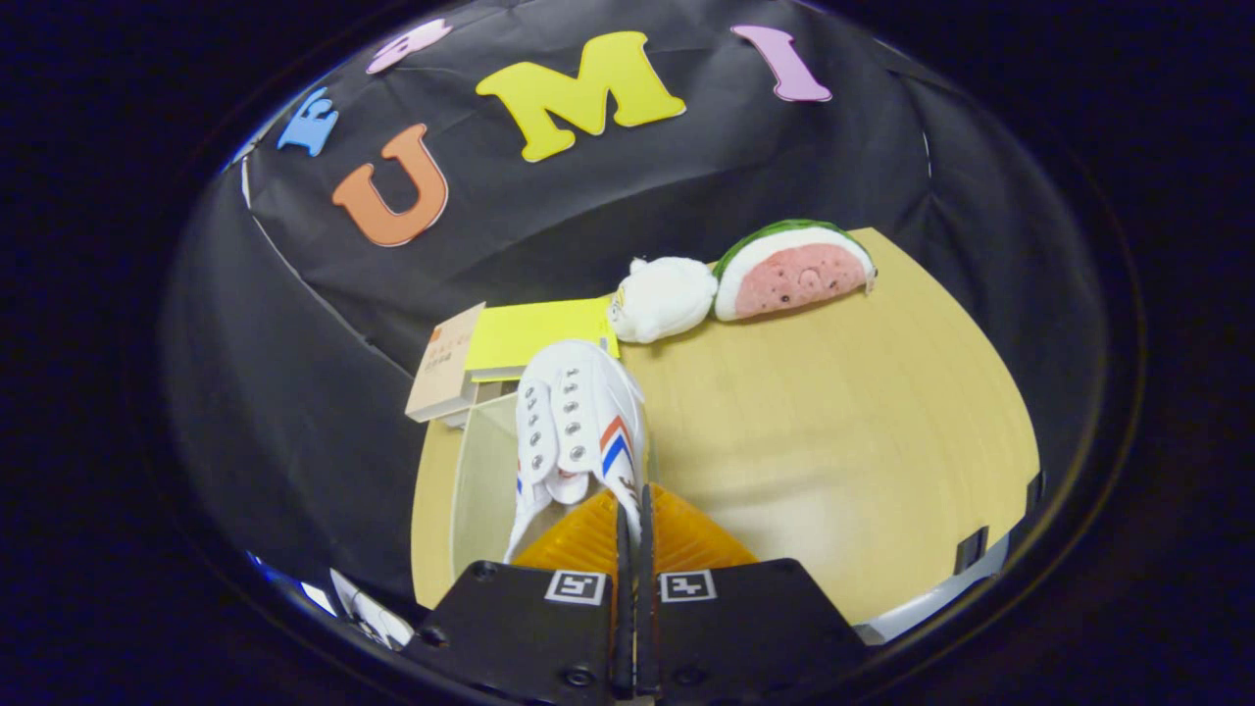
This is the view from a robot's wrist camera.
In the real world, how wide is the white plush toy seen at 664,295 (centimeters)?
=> approximately 16 cm
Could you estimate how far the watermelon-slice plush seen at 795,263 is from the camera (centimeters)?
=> approximately 41 cm
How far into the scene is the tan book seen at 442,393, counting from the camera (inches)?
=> approximately 18 in
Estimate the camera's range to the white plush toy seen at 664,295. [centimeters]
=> approximately 48 cm
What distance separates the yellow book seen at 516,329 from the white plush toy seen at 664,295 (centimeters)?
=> approximately 27 cm
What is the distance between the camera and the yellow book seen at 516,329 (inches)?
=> approximately 21 in
